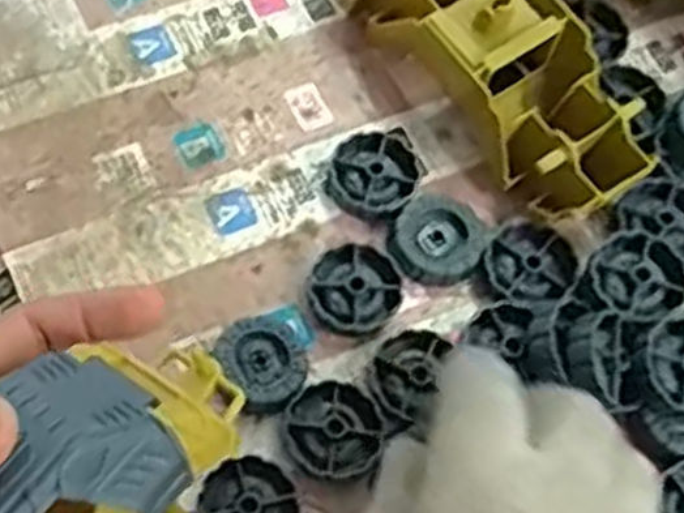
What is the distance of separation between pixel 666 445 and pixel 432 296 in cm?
10.7

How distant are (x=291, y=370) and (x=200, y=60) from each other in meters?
0.161

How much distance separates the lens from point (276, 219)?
0.442m

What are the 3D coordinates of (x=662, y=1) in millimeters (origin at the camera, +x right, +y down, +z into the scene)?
(152, -123, 524)

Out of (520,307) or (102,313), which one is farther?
(520,307)

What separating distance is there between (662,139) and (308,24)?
0.169 m

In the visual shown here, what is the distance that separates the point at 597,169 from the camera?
0.447 meters

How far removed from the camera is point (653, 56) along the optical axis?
0.513m

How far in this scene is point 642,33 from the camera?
20.34 inches

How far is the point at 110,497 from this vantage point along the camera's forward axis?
259 mm

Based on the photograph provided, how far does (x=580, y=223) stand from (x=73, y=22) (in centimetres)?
25.0

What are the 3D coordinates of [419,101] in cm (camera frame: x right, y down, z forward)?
(3.4, -7.2, 48.2)

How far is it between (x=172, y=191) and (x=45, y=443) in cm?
20.4

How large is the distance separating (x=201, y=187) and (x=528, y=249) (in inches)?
5.63

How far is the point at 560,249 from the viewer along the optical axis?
1.469ft

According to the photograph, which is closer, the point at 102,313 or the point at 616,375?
the point at 102,313

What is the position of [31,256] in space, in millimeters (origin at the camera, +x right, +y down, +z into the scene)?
(-133, 0, 415)

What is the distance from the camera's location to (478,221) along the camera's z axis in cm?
44.2

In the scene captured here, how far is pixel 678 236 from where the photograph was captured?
18.11 inches

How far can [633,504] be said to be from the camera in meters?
0.328
